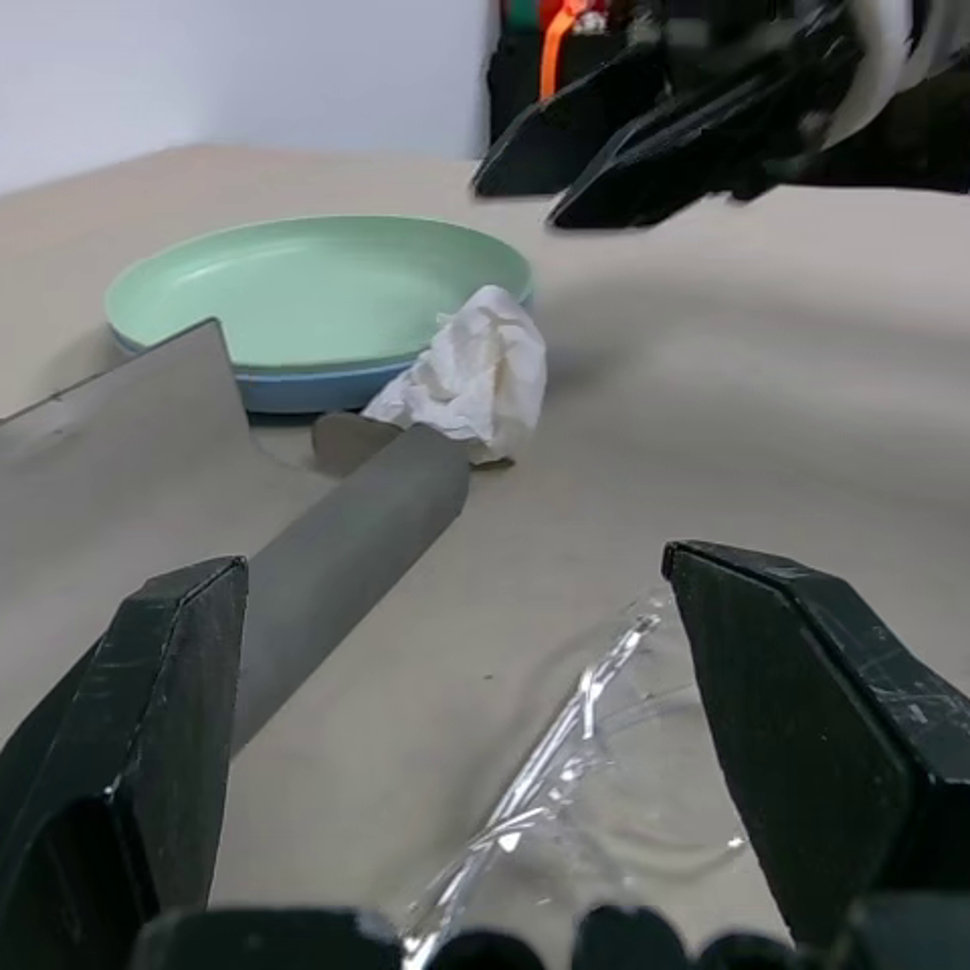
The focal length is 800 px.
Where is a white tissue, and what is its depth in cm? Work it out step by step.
Pixel: (473, 384)
Edges: (428, 347), (532, 431)
Span in pixels = √((532 − 428)² + (431 − 347)²) = 134 px
Real span ≈ 4.4 cm
Depth = focal length × real span / span in pixels = 800 × 4.4 / 134 = 26.3 cm
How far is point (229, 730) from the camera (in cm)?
9.3
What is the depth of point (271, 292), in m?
0.420
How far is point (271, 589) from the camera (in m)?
0.186
